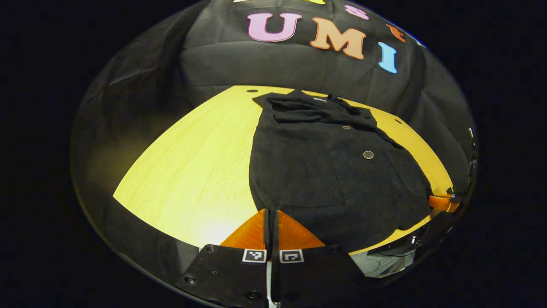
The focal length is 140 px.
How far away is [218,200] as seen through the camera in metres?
0.145

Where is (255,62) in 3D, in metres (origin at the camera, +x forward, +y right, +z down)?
(0.573, -0.098, -0.576)

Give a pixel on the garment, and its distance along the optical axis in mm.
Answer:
[324,171], 189 mm

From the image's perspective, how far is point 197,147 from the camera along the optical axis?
0.701 ft

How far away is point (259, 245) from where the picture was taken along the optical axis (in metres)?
0.075

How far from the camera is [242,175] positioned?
0.178m

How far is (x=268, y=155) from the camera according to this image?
20.6 centimetres

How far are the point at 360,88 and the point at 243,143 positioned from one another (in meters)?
0.840

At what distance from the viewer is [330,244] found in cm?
10.3

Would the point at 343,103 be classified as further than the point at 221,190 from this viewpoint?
Yes

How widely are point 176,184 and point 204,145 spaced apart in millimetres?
97

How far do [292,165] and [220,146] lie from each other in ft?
0.413

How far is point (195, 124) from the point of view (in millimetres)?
275

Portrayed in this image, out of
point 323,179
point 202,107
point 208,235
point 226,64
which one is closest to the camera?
point 208,235

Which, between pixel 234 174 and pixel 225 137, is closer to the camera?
pixel 234 174

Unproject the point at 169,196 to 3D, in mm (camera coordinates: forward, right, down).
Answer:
(133, -138, 62)

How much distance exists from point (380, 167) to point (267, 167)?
20.7 cm

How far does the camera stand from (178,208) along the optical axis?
0.124 m
